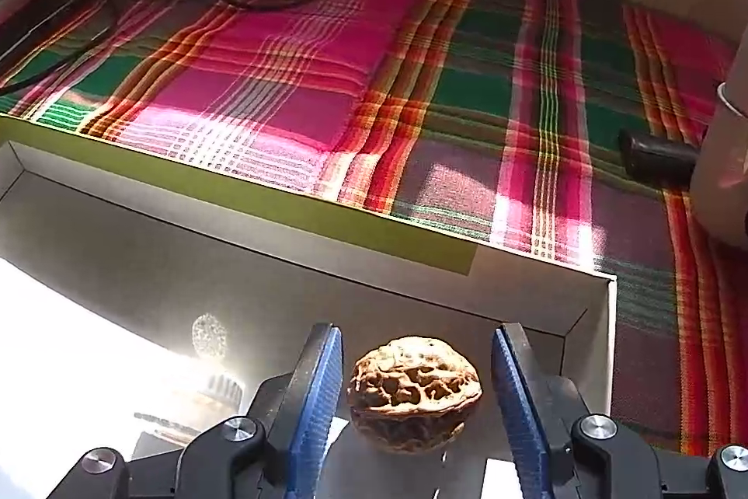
gripper aperture needed for the walnut?
Answer:
0.029 m.
Check which of the walnut and the box at (x=115, y=280) is farther from the camera.
Answer:
The box.
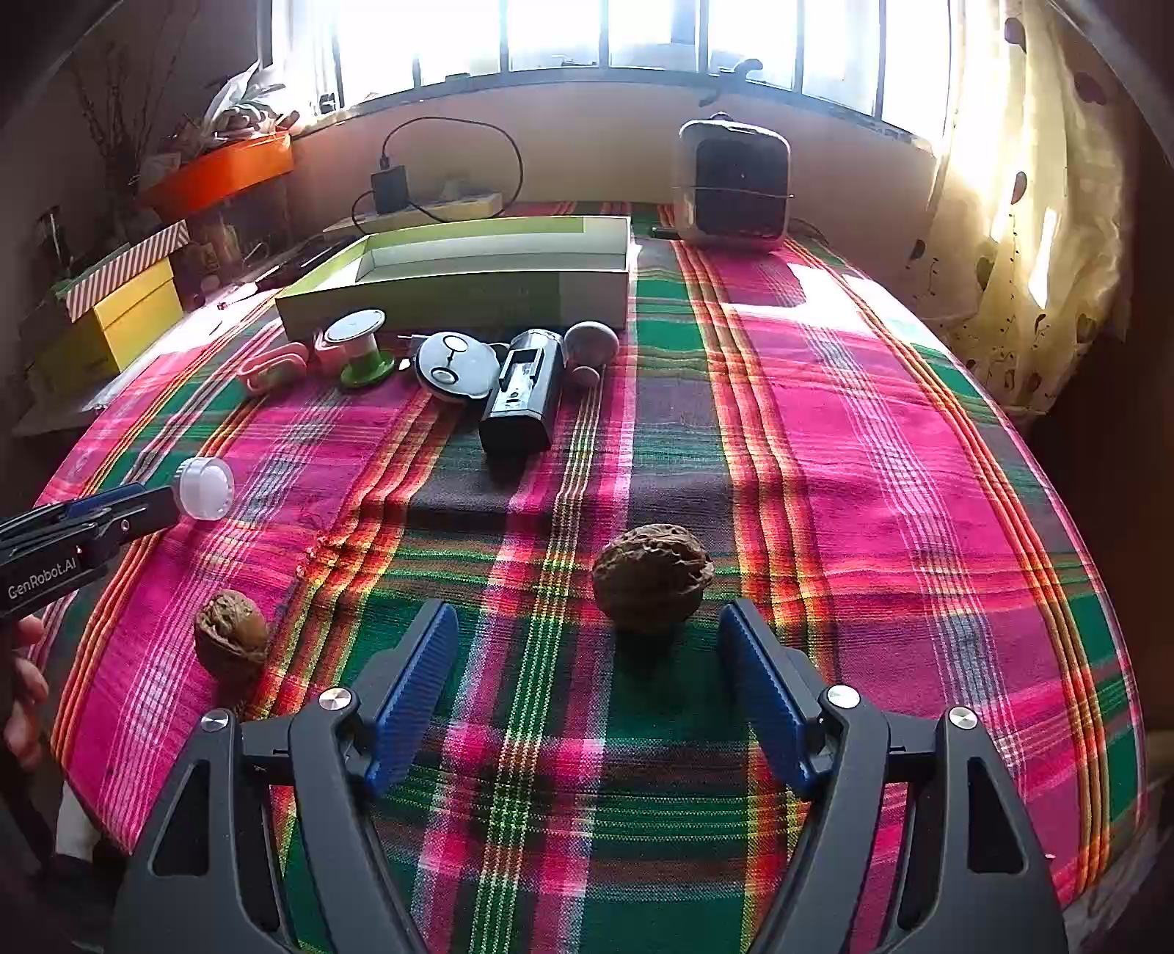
gripper aperture needed for the brown wrinkled walnut at (x=650, y=577)?
Answer:
0.030 m.
Check which of the brown wrinkled walnut at (x=650, y=577) and the box at (x=495, y=279) is farther from the camera.
Answer:
The box.
